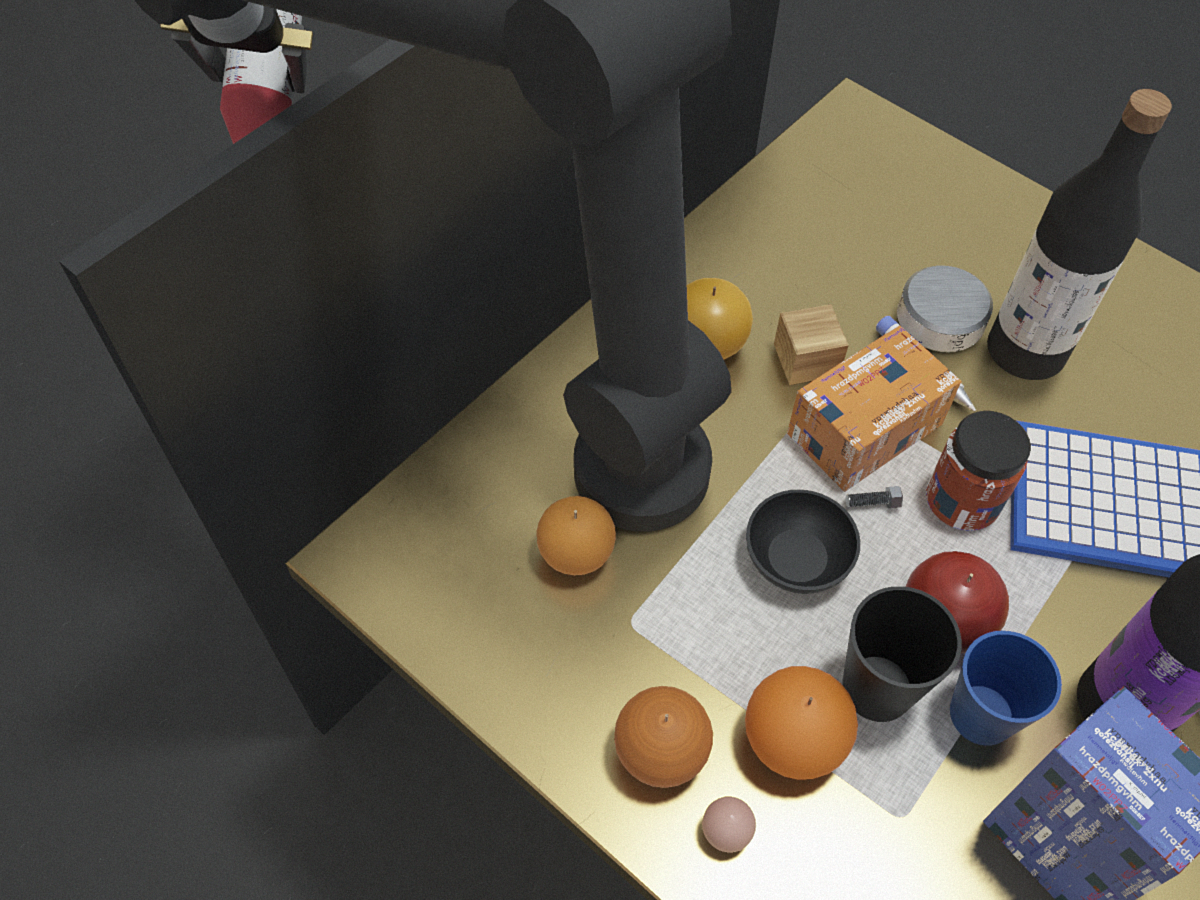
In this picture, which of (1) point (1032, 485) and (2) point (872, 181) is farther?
(2) point (872, 181)

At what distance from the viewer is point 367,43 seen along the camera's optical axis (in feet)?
7.591

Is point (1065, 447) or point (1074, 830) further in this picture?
point (1065, 447)

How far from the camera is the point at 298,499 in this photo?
46.99 inches

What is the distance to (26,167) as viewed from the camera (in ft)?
6.982

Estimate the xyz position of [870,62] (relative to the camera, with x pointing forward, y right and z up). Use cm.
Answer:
(229.7, 51.4, 73.7)

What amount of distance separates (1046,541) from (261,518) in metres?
0.718

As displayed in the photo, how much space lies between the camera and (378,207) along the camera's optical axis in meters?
1.022

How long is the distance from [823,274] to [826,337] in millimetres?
129

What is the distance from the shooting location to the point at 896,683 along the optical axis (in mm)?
863

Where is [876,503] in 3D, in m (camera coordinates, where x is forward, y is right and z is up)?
(1.051, 0.241, -0.047)

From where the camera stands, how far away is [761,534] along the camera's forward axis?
3.382 feet

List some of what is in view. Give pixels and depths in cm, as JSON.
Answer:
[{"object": "bottle", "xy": [1077, 249], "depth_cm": 99.1}, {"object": "cup", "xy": [898, 651], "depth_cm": 96.4}]

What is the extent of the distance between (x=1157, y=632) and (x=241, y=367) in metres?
0.730

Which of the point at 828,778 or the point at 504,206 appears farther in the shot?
the point at 504,206

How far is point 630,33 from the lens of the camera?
0.668 m

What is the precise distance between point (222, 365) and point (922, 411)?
58.9 cm

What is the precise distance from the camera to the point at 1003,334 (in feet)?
3.671
